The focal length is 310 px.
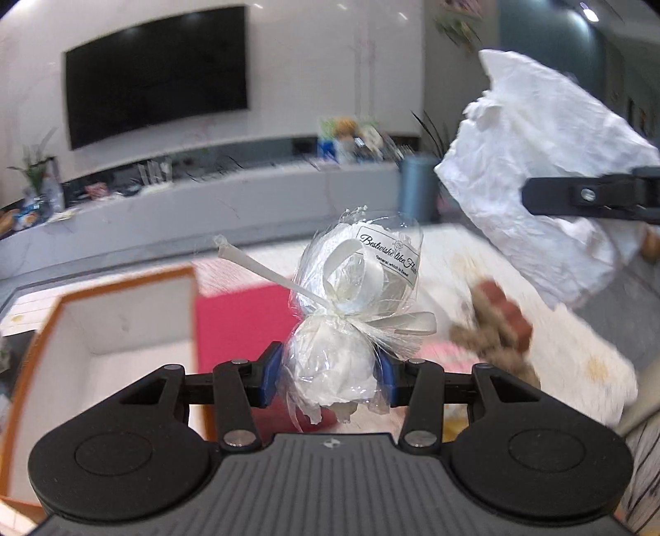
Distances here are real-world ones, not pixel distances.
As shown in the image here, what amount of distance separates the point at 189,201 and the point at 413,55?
1.738 metres

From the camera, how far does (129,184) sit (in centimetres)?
159.0

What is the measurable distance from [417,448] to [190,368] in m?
0.361

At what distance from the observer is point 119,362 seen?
1.141 feet

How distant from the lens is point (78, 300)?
0.304 metres

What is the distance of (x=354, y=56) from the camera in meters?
1.577

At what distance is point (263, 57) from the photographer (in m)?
1.450

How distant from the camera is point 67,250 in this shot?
1.412m

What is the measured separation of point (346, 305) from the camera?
0.132 metres

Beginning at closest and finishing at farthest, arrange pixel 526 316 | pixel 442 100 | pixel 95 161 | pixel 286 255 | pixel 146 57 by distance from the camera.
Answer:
pixel 526 316 < pixel 286 255 < pixel 146 57 < pixel 95 161 < pixel 442 100

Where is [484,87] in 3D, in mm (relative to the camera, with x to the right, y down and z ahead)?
(1221, -1489, 1868)

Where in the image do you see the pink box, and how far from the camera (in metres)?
(239,322), 0.263 metres

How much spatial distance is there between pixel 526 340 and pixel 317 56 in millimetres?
1888

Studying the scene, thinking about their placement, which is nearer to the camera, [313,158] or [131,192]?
[131,192]

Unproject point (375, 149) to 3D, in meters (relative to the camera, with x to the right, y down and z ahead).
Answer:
(0.287, -0.802, 1.826)

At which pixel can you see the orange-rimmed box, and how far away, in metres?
(124, 318), 0.343 metres

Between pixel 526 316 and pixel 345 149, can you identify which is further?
pixel 345 149

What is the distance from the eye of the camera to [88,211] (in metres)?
1.364

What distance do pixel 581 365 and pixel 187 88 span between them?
6.369 feet
